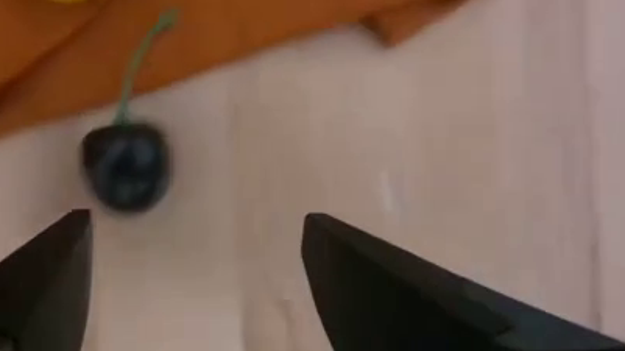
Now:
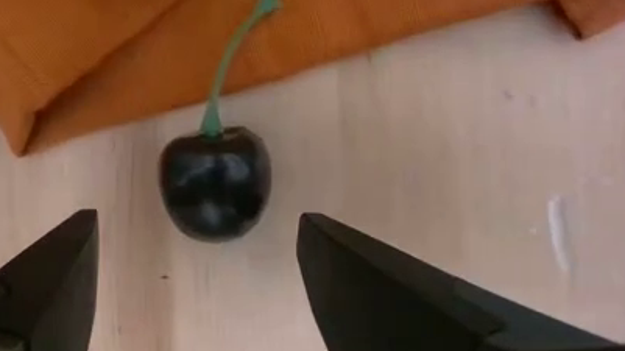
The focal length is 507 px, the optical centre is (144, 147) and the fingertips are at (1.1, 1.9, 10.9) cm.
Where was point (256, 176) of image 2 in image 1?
[160, 158]
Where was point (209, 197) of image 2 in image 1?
[123, 175]
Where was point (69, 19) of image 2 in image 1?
[0, 29]
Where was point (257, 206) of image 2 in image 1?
[162, 184]
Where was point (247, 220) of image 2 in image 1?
[153, 196]
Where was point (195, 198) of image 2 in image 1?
[112, 177]
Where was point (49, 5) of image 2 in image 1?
out of view
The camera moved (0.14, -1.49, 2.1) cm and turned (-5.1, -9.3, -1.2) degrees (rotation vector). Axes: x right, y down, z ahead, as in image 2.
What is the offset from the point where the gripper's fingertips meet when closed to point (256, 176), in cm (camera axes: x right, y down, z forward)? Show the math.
In image 1: (160, 158)
Lens distortion: small
Without the rotation = (160, 158) rotated by (5.1, 9.3, 1.2) degrees = (244, 114)
Parallax in y = 114 − 176 = -62 px
Pixels from centre = 114 − 147 = -33 px
Depth = (focal length × move down − pixels from centre × move ahead) ÷ parallax = (507 × (-1.49) − (-33) × 2.1) ÷ (-62) = (-755.43 − (-69.3)) ÷ (-62) = -686.13 ÷ (-62) = 11.1 cm
Right of the camera = (x − centre x) × depth ÷ focal length = (256 − 144) × 11.1 ÷ 507 = 2.5 cm
Down from the camera = (y − centre y) × depth ÷ focal length = (176 − 147) × 11.1 ÷ 507 = 0.6 cm
From the fingertips = (right, down, depth) − fingertips = (2.5, 0.6, 11.1) − (1.1, 1.9, 10.9) = (1.4, -1.3, 0.2) cm
Is that point where the fingertips would close? maybe
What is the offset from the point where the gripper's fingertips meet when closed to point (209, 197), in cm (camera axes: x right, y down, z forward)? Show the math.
In image 1: (123, 175)
Lens distortion: small
Without the rotation = (123, 175) rotated by (5.1, 9.3, 1.2) degrees = (206, 130)
Parallax in y = 130 − 197 = -67 px
Pixels from centre = 130 − 147 = -17 px
Depth = (focal length × move down − pixels from centre × move ahead) ÷ parallax = (507 × (-1.49) − (-17) × 2.1) ÷ (-67) = (-755.43 − (-35.7)) ÷ (-67) = -719.73 ÷ (-67) = 10.7 cm
Right of the camera = (x − centre x) × depth ÷ focal length = (209 − 144) × 10.7 ÷ 507 = 1.4 cm
Down from the camera = (y − centre y) × depth ÷ focal length = (197 − 147) × 10.7 ÷ 507 = 1.1 cm
From the fingertips = (right, down, depth) − fingertips = (1.4, 1.1, 10.7) − (1.1, 1.9, 10.9) = (0.3, -0.8, -0.2) cm
Is that point where the fingertips would close? yes
